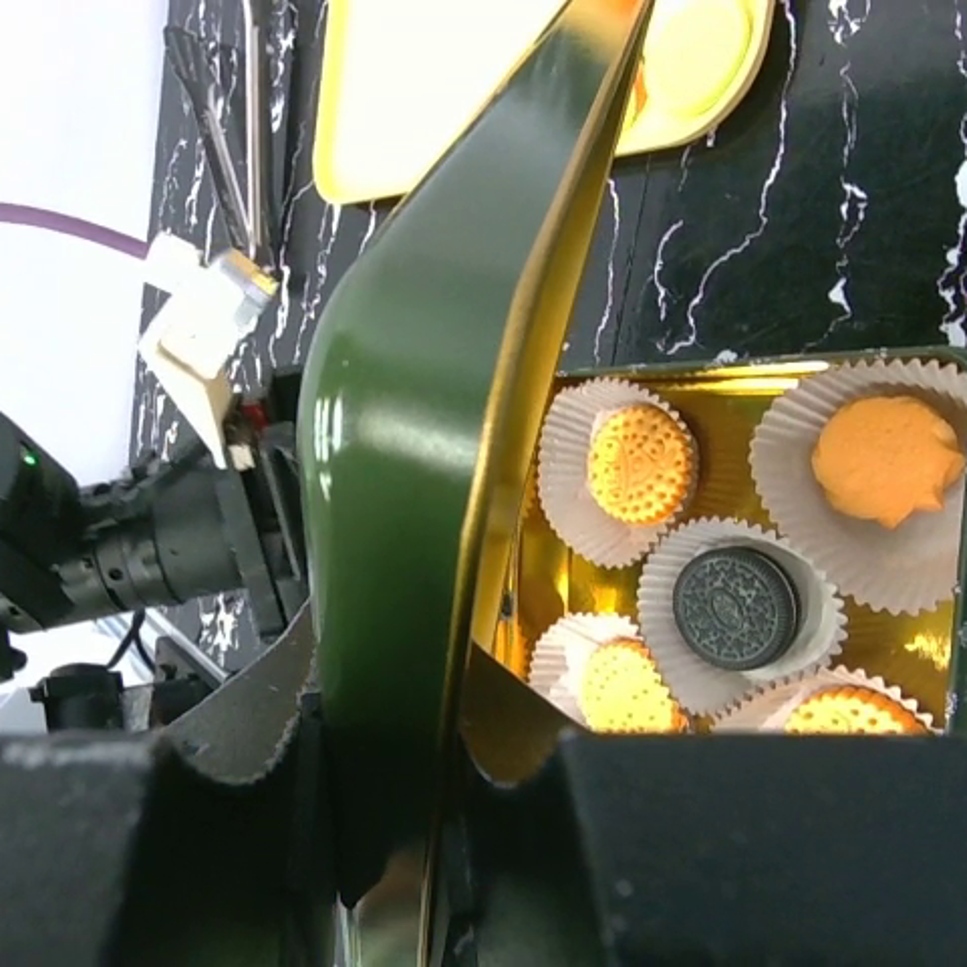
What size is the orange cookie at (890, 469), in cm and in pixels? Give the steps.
Real span ≈ 3.8 cm
Edges: (863, 399), (909, 515)
Span in pixels = sqrt((909 - 863)^2 + (515 - 399)^2) = 125 px
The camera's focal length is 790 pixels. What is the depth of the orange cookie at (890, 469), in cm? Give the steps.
Distance = focal length * real span / span in pixels = 790 * 3.8 / 125 = 24.0 cm
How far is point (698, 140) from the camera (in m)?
0.320
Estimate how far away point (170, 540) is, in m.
0.311
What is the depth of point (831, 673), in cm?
25.6
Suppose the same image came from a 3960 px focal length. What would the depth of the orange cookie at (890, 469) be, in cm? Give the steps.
Distance = focal length * real span / span in pixels = 3960 * 3.8 / 125 = 120.4 cm
